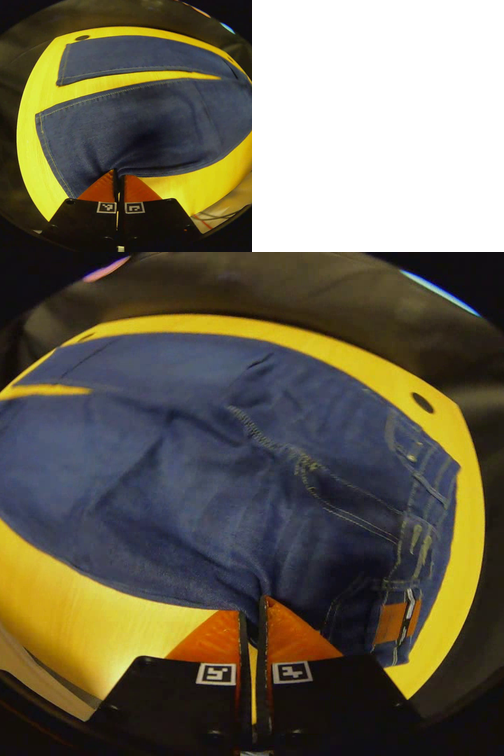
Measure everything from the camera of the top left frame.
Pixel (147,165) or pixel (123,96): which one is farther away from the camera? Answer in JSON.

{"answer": "pixel (123,96)"}

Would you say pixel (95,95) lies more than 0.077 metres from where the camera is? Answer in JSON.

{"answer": true}

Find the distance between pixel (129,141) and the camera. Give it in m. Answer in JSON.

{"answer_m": 0.163}

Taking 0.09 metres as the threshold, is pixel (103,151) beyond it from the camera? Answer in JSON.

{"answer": true}

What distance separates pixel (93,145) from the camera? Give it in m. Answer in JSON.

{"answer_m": 0.154}

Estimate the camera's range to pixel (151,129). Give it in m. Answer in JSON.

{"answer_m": 0.171}

